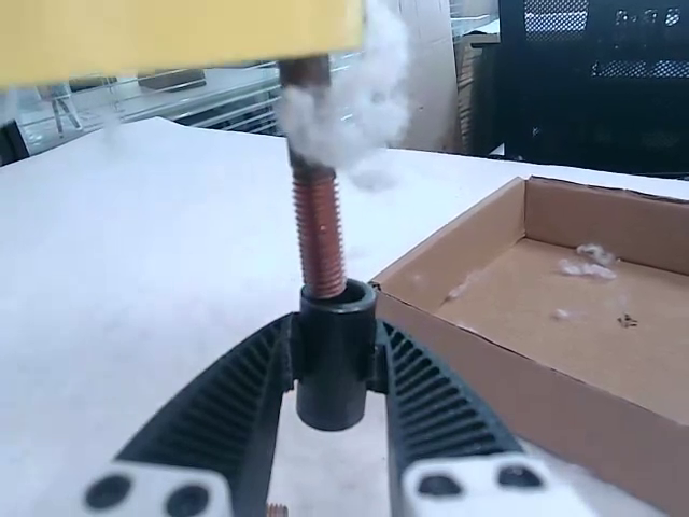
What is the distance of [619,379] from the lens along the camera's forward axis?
0.210 m

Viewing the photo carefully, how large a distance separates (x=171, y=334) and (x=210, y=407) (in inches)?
7.38

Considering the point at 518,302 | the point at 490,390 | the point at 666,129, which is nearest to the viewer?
the point at 490,390

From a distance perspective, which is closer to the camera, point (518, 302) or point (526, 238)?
point (518, 302)

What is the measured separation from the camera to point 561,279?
277 millimetres

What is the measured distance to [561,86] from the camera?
658 millimetres

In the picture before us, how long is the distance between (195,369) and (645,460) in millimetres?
189

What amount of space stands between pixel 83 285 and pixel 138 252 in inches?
1.84

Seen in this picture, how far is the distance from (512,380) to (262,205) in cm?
29.1

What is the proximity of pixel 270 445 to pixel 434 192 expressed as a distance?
337mm

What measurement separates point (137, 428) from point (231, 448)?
0.494ft

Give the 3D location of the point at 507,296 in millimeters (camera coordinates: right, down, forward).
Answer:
(85, 21, 268)

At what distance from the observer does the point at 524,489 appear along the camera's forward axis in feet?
0.240

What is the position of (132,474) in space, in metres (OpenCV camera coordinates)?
(-0.033, 0.033, 0.074)

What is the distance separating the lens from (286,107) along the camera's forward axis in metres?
0.093

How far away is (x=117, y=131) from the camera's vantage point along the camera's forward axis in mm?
701

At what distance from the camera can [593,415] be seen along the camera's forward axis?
0.161 metres

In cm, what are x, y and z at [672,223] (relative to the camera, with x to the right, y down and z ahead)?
(17.2, -1.9, 26.3)

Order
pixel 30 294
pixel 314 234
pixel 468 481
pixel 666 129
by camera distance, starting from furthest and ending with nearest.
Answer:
pixel 666 129, pixel 30 294, pixel 314 234, pixel 468 481

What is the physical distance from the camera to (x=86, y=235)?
15.44 inches

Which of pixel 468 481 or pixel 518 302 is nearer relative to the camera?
pixel 468 481

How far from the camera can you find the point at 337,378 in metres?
0.118

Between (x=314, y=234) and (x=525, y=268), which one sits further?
(x=525, y=268)
